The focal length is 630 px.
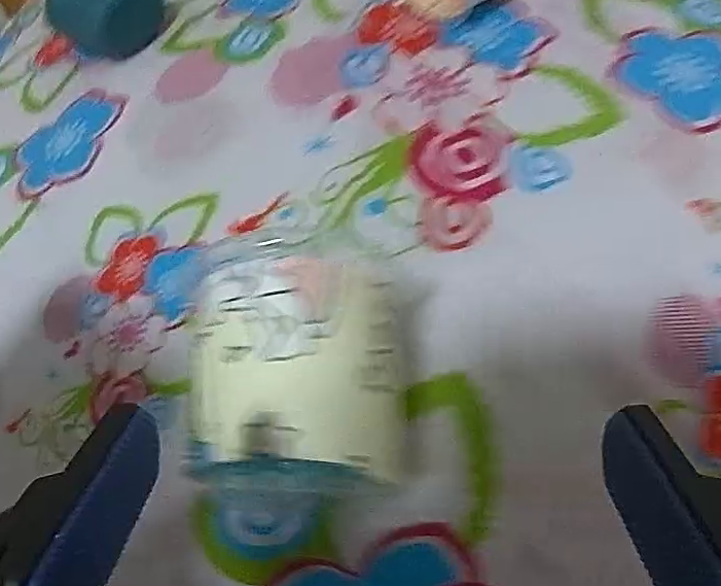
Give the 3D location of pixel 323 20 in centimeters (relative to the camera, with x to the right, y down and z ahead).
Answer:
(-2.4, -17.0, 37.2)

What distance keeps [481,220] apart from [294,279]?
0.11 m

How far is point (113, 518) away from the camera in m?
0.09

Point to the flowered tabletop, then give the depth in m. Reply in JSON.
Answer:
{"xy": [683, 209], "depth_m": 0.236}

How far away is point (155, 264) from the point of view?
29.1 centimetres

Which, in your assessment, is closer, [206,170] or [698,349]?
[698,349]

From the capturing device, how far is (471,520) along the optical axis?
0.640 ft

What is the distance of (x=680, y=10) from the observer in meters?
0.30

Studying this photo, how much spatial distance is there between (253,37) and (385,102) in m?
0.12

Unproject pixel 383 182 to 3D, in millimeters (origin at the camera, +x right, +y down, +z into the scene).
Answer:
(10, -50, 283)

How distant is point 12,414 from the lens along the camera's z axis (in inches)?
10.35

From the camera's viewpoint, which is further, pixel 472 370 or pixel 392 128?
pixel 392 128

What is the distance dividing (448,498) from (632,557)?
0.209ft

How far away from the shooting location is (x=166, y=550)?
0.21m

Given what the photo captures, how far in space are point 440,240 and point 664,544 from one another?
184 mm

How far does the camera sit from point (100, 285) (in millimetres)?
293

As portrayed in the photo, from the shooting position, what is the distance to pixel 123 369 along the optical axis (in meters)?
0.26

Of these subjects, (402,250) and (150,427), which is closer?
(150,427)
